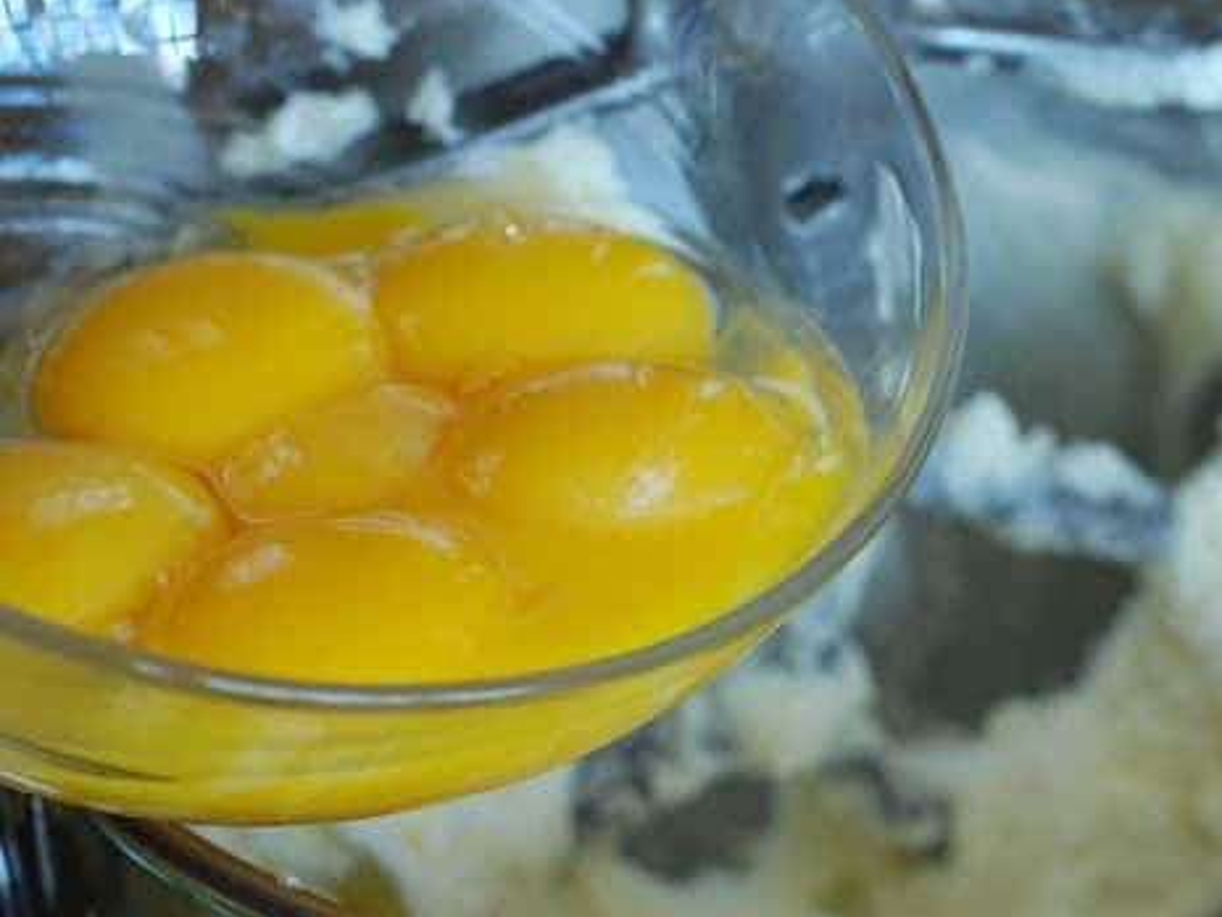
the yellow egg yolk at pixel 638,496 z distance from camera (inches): 15.3
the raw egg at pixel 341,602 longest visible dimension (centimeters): 3.7
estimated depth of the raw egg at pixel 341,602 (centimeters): 37.0
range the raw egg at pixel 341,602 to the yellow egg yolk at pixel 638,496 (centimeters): 3.7
